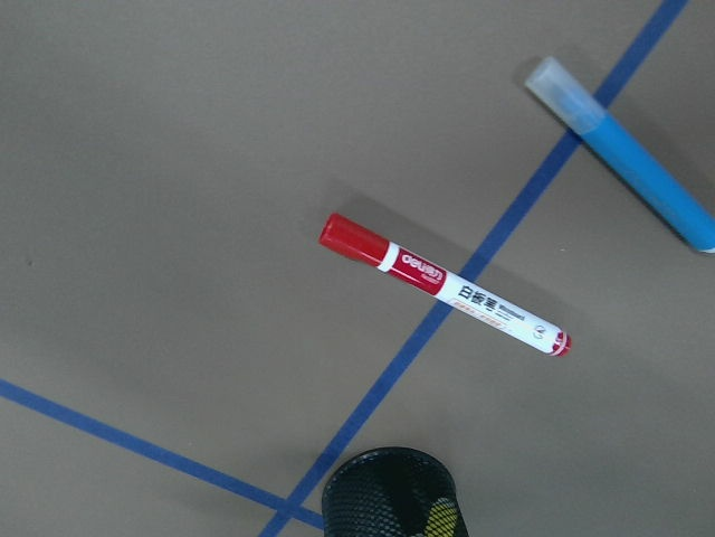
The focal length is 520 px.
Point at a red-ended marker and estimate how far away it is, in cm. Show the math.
Location: (346, 237)
Endpoints: (440, 300), (453, 274)
Size in the image = sqrt((453 - 440)**2 + (300 - 274)**2) = 29 px
Physical size ~ 1.4 cm
Distance = focal length * physical size / size in the image = 520 * 1.4 / 29 = 25.1 cm
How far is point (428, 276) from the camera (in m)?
0.24
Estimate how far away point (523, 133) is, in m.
0.23
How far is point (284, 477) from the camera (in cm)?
29.5
